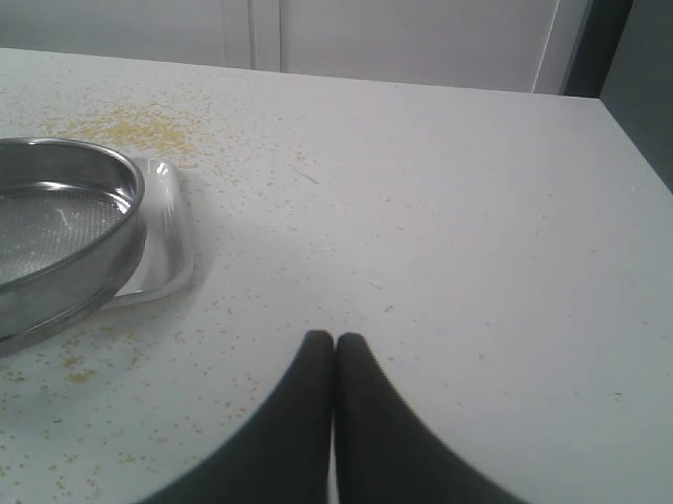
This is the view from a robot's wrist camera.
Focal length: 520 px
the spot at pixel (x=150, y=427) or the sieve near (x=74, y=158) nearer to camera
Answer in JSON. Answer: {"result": "spot at pixel (x=150, y=427)"}
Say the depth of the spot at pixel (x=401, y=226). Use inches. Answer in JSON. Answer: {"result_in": 17.2}
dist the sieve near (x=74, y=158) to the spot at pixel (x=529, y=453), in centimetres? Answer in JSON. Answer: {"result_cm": 37.1}
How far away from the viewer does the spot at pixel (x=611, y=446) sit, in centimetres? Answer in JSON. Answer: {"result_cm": 28.3}
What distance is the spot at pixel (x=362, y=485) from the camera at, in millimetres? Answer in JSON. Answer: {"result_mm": 64}
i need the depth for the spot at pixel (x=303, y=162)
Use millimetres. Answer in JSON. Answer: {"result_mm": 514}
